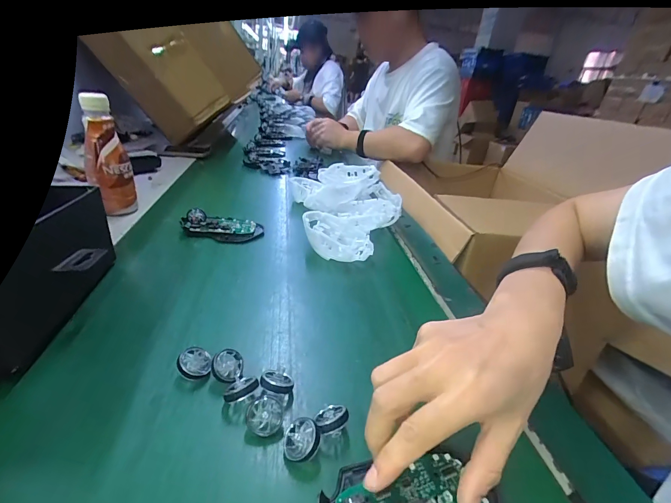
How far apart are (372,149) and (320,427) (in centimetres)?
89.0

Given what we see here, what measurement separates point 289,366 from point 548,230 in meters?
0.299

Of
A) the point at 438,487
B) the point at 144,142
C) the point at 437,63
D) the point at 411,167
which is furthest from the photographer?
the point at 437,63

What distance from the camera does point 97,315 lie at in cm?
34.3

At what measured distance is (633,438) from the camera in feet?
2.496

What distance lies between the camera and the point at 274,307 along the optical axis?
0.365m

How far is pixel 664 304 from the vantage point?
0.232 metres

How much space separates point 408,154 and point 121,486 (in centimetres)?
93.5

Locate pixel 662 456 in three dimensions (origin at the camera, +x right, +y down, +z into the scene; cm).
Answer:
(71.5, 44.7, 71.8)

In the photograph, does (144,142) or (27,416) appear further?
(144,142)

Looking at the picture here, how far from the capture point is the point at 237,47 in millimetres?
906

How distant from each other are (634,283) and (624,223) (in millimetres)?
53

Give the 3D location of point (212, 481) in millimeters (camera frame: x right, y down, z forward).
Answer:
(-77, 144, 211)

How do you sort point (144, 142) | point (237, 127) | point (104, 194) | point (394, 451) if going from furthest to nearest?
point (237, 127) > point (144, 142) > point (104, 194) > point (394, 451)

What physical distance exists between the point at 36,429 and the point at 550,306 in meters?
0.370

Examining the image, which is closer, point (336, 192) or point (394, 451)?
point (394, 451)

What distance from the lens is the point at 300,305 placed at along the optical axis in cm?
36.8

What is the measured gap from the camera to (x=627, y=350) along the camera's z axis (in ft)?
2.154

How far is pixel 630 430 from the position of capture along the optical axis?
2.541 ft

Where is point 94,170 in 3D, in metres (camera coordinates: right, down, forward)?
(-0.359, -0.121, 0.508)

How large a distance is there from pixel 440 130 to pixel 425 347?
3.318 ft

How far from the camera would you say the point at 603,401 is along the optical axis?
2.747 feet

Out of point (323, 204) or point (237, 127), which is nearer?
point (323, 204)
